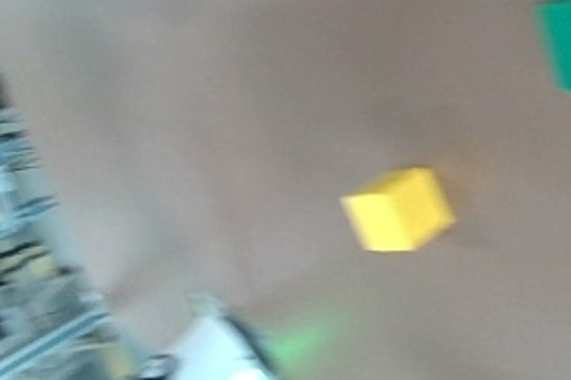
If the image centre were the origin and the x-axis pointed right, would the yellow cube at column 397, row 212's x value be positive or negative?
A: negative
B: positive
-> B
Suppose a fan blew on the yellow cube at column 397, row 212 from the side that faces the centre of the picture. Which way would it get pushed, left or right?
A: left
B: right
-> B
